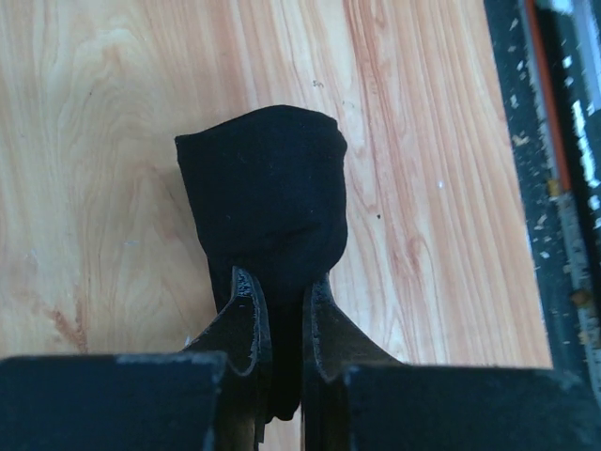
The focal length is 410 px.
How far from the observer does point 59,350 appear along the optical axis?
154mm

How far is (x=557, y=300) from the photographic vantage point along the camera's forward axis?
0.216 m

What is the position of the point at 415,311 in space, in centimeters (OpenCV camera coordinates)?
(5.1, 3.8, 18.0)

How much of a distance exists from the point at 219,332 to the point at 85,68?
13.3 cm

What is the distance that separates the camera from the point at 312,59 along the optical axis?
0.178m

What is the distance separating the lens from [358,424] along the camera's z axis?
3.3 cm

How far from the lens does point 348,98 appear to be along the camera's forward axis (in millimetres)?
180

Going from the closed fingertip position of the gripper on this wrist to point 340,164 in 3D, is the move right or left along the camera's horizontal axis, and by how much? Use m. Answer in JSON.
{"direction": "right", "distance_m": 0.018}

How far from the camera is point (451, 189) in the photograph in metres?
0.186

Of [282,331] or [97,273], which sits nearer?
[282,331]

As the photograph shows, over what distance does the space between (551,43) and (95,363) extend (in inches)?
9.67

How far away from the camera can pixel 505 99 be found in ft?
0.710

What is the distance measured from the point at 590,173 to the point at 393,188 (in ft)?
0.338

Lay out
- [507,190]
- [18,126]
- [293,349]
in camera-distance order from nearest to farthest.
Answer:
[293,349] < [18,126] < [507,190]

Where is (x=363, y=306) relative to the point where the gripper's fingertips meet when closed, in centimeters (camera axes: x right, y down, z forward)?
(3.2, 1.6, 2.7)

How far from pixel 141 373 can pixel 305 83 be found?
16.3 cm

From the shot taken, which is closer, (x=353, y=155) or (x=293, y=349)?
(x=293, y=349)

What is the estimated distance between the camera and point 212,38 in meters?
0.171

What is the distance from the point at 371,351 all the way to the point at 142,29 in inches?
6.24

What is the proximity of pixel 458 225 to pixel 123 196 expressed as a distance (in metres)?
0.145

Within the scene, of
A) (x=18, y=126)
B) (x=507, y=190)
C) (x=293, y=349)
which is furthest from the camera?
(x=507, y=190)

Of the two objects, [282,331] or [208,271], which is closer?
[282,331]

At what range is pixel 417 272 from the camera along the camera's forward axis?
181mm

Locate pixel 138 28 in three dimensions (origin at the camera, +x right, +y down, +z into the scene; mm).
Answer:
(-67, -81, 166)

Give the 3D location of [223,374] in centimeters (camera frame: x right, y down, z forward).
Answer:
(-0.6, 1.2, 3.3)

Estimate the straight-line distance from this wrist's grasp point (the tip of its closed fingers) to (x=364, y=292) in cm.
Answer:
4.3

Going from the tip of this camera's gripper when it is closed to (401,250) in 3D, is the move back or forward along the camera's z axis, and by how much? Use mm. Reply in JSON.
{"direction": "forward", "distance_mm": 31}
